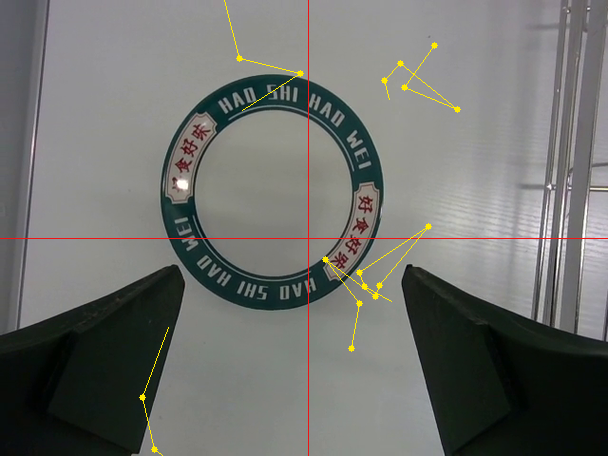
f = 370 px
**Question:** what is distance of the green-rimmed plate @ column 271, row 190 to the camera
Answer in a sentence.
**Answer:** The depth is 29.8 cm.

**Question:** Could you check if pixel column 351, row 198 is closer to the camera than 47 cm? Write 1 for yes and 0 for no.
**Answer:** 1

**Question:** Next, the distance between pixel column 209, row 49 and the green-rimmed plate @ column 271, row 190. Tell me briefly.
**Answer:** Best guess: 13.1 cm.

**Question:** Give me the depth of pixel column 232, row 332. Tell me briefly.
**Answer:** Looks like 31.8 cm.

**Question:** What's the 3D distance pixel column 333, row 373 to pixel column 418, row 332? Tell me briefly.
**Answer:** Estimated: 18.5 cm.

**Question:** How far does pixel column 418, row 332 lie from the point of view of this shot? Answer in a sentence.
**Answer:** I'd estimate 13.3 cm.

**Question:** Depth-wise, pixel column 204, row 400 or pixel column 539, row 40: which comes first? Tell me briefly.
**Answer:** pixel column 539, row 40

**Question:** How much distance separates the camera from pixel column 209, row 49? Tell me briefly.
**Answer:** About 31.0 cm.

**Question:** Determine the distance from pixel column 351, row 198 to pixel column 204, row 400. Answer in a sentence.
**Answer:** It comes to 21.9 cm.

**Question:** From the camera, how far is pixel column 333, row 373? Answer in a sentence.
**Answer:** The depth is 29.8 cm.

